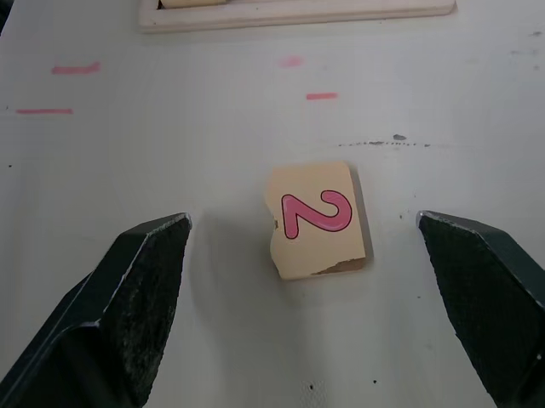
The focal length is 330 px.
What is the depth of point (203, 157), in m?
0.118
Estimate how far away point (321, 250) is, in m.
0.102
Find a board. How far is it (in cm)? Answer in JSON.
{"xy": [239, 13], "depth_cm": 13.6}
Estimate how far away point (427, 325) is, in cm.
9.3
